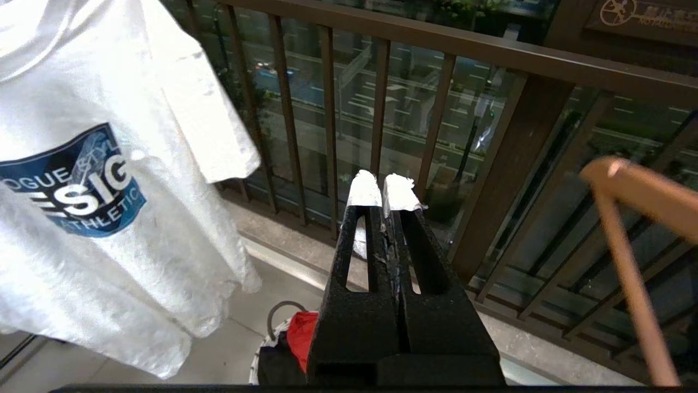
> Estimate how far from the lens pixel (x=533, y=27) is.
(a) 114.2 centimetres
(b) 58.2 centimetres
(b) 58.2 centimetres
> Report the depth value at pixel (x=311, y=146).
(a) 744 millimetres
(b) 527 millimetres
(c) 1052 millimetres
(c) 1052 millimetres
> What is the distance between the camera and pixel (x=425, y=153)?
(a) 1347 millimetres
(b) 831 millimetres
(b) 831 millimetres
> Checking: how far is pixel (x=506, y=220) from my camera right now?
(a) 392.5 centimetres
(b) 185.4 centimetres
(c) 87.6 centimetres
(c) 87.6 centimetres
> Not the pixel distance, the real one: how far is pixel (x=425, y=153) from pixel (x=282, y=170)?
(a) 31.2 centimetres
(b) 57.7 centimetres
(b) 57.7 centimetres
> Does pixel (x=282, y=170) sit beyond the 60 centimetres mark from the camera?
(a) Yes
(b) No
(a) Yes
